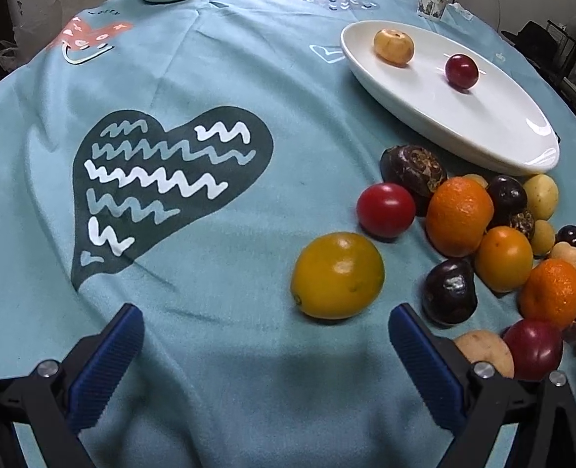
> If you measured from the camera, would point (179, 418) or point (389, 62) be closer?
point (179, 418)
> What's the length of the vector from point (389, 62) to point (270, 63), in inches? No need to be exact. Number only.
5
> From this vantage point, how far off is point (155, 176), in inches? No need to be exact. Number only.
7
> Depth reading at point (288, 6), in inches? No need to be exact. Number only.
15
